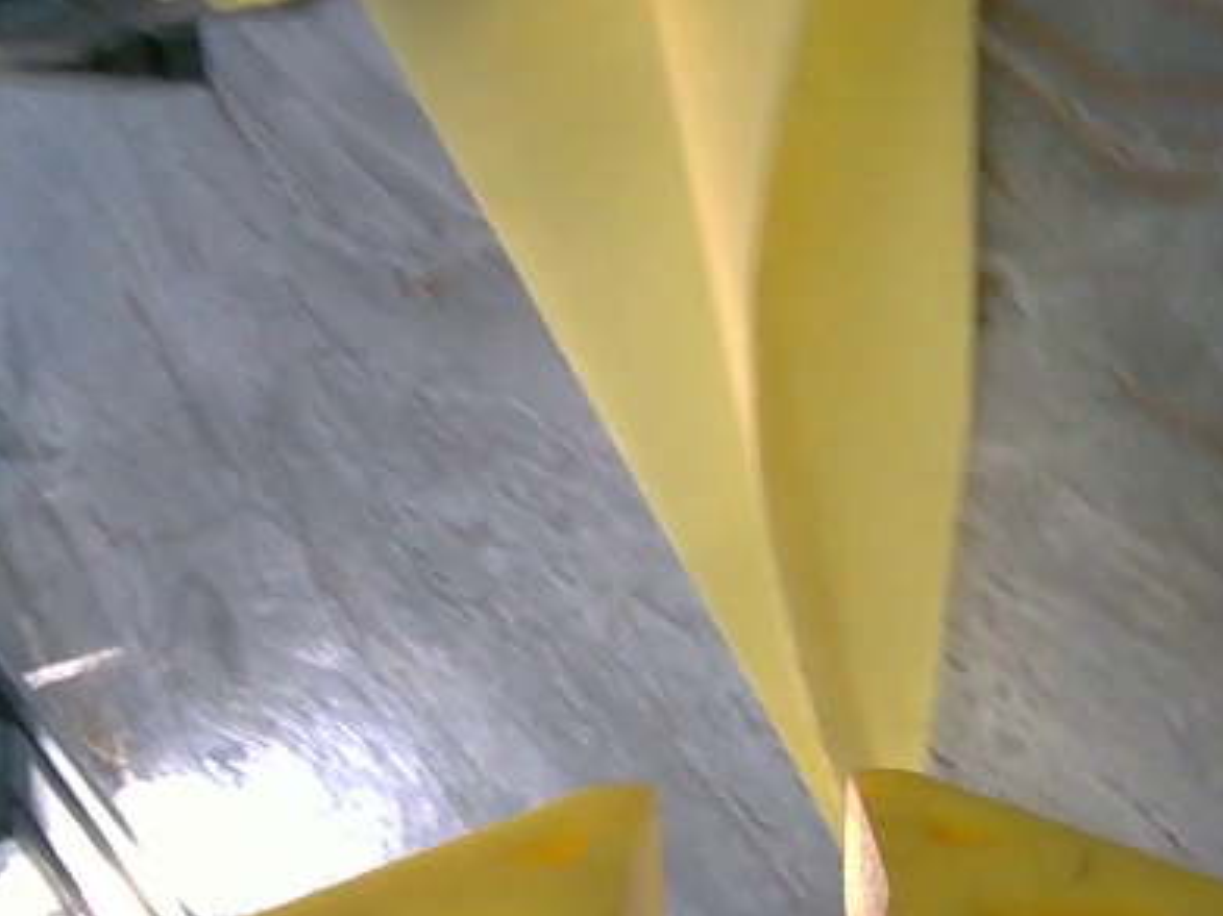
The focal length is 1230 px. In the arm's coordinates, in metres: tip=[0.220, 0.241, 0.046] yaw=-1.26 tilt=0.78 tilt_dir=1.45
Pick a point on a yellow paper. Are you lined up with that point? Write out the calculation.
Yellow paper: pixel (686, 57)
Spot straight below the gripper: (992, 694)
Error right in the image ≈ -0.034 m
Error up in the image ≈ 0.064 m
Image right, in the arm's axes = (cos(yaw), sin(yaw)) = (cos(-1.26), sin(-1.26)) = (0.306, -0.952)
Image up, in the arm's axes = (-sin(yaw), cos(yaw)) = (0.952, 0.306)
Move = error right × image right + error up × image up = -0.034 × (0.306, -0.952) + 0.064 × (0.952, 0.306) = (0.051, 0.052) m
Target = tip + move = (0.220, 0.241) + (0.051, 0.052) = (0.271, 0.293) m
Distance to move = √(0.051² + 0.052²) = 0.073 m
Lined up (within 0.02 m)? 0.073 ≥ 0.02, so no
